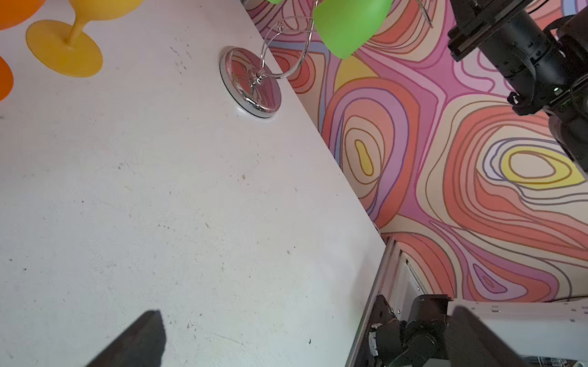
In this picture, how far from the camera is the point at (549, 194)? Answer in inches. Roughly is fine. Spell it out.
Answer:
Twenty-five inches
Which would the camera see as farther away: the point at (317, 245) or the point at (154, 188)?
Answer:
The point at (317, 245)
Tell me the distance from the viewpoint to the point at (255, 94). Answer in inches. Roughly is fine. Spell it out.
Answer:
Twenty-three inches
How far into the scene is the point at (526, 242), counting from the camera? Answer in inches. Roughly is fine. Spell it out.
Answer:
Twenty-seven inches
Has the point at (189, 313) got more than 6 inches of space between it and the camera?
Answer:
Yes
What's the camera's distance to the point at (132, 178)? Answer in inches. Roughly is fine. Spell it out.
Answer:
Fourteen inches
